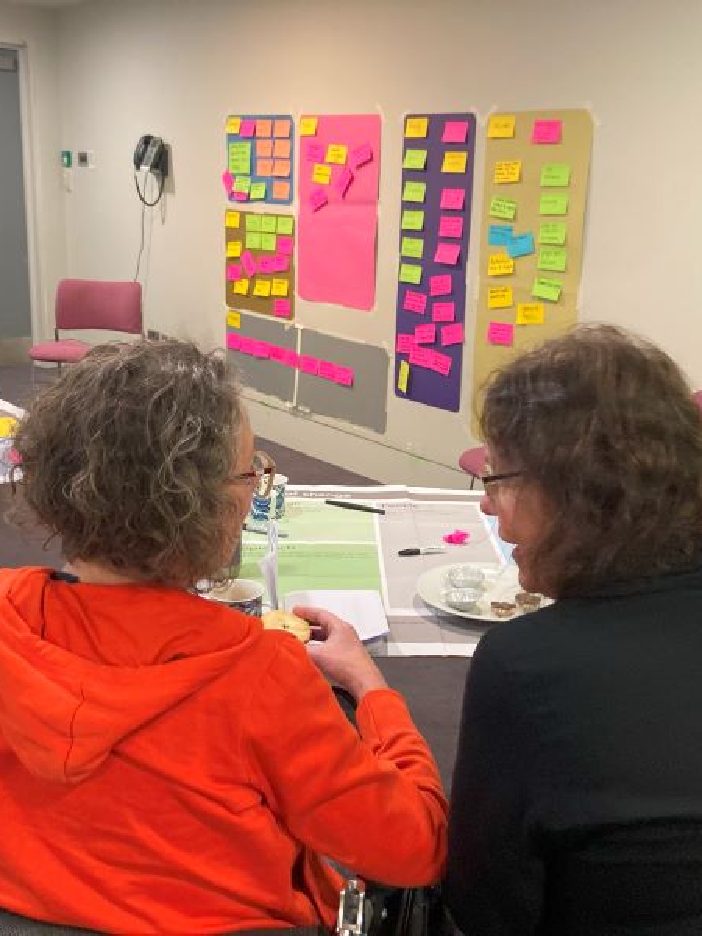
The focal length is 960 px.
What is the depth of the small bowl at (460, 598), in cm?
162.6
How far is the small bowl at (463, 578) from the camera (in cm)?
170.3
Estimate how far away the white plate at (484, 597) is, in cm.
168.7
